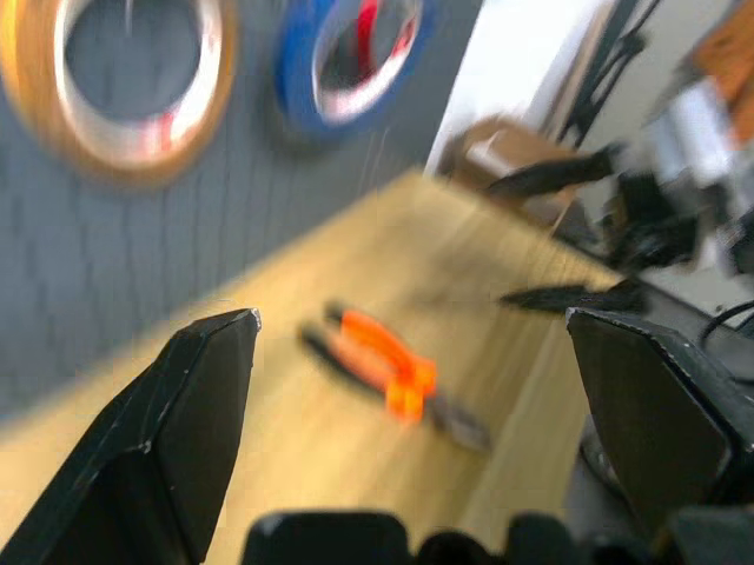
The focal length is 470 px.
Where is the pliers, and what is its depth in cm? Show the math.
Location: (365, 352)
Edge pixels: (324, 323), (490, 443)
Apparent size = sqrt((490 - 324)**2 + (443 - 323)**2) = 205 px
Physical size ~ 14.4 cm
Depth = focal length * physical size / apparent size = 470 * 14.4 / 205 = 33.0 cm
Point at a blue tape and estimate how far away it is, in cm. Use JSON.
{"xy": [310, 18], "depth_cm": 26.1}
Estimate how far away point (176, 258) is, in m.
0.293
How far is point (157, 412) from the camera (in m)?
0.064
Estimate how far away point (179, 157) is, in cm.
24.6
